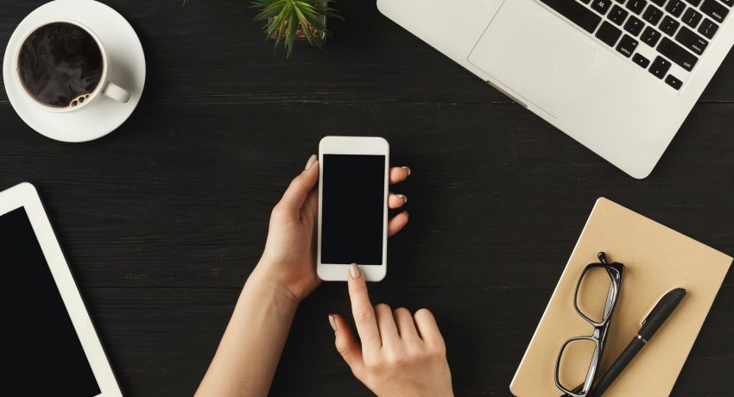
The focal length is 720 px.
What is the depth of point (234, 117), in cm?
65.5
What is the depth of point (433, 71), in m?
0.651
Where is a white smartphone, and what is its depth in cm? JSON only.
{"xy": [352, 207], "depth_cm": 63.9}
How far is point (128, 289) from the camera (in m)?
0.661
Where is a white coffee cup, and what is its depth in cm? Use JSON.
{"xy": [85, 97], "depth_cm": 59.5}
